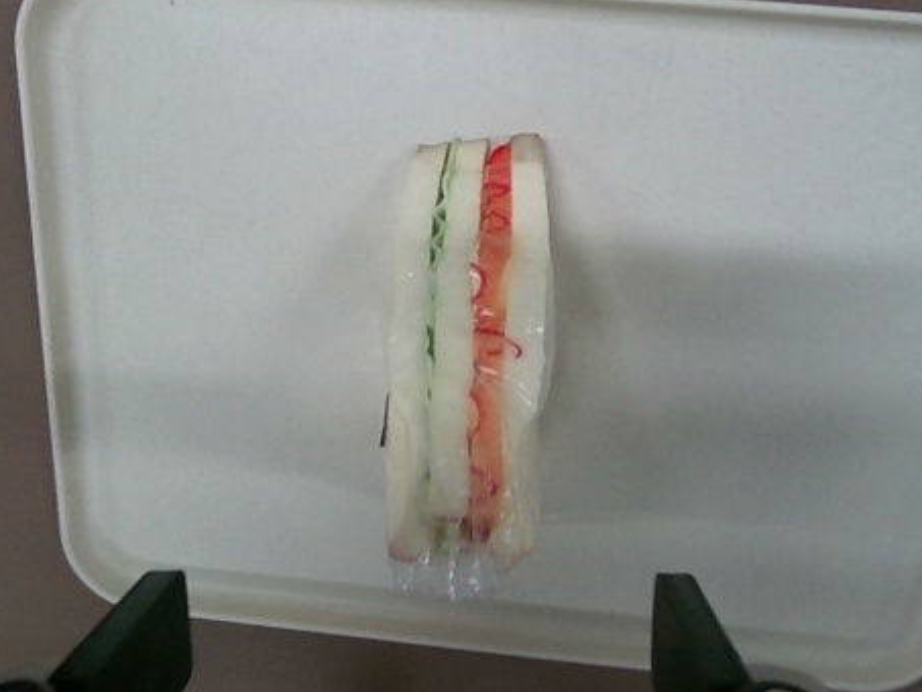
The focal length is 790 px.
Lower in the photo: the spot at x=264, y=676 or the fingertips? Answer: the spot at x=264, y=676
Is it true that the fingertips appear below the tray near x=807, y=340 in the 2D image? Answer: yep
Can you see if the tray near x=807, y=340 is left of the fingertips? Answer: nope
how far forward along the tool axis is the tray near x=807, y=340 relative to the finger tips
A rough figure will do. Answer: 14 cm
